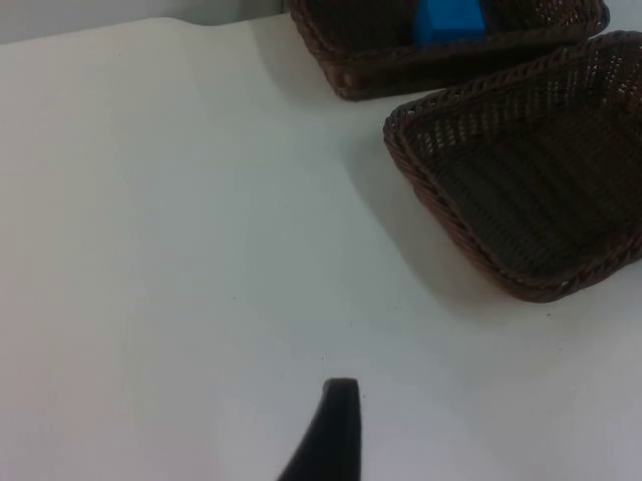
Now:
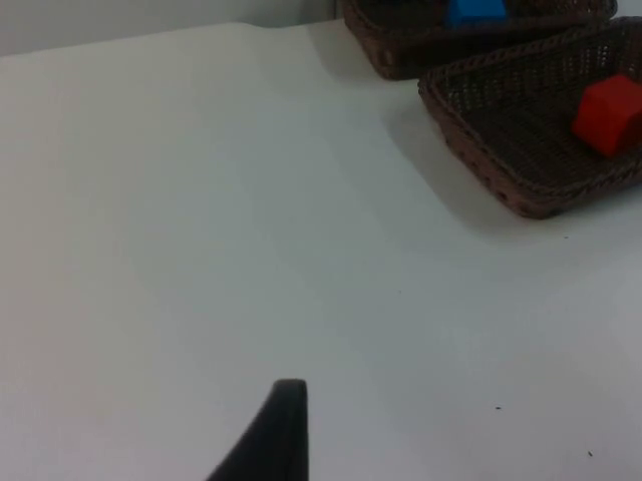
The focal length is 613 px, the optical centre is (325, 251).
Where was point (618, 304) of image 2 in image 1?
[608, 403]
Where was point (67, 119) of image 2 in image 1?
out of view
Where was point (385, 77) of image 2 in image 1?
[344, 97]
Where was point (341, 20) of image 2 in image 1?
[290, 18]
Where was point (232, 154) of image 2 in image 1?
[162, 209]
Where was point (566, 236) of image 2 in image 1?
[550, 314]
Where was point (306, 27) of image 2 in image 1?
[248, 24]
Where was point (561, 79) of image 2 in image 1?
[544, 106]
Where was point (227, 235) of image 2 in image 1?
[158, 327]
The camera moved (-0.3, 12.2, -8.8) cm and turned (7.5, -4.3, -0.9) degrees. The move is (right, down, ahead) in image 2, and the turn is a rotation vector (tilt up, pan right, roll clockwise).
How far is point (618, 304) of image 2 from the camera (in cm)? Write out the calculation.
Match in image 1: (608, 403)
Lens distortion: small
Without the rotation = (608, 403) rotated by (-7.5, 4.3, 0.9) degrees = (677, 505)
Shift in y = 505 - 304 = 201 px
Pixels from centre = 505 - 251 = 254 px
Depth = (focal length · move down - pixels from centre · move ahead) / shift = (613 · 12.2 - 254 · (-8.8)) / 201 = (7478.6 - (-2235.2)) / 201 = 9713.8 / 201 = 48.3 cm
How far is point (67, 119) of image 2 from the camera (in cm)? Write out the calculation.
Match in image 1: out of view, so can't triangulate
Depth ≈ 61.5 cm
